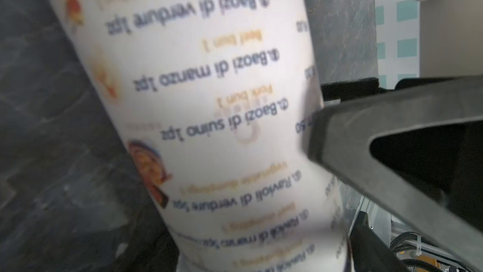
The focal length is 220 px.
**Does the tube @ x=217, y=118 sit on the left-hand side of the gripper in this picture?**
yes

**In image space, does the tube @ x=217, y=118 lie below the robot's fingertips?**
no

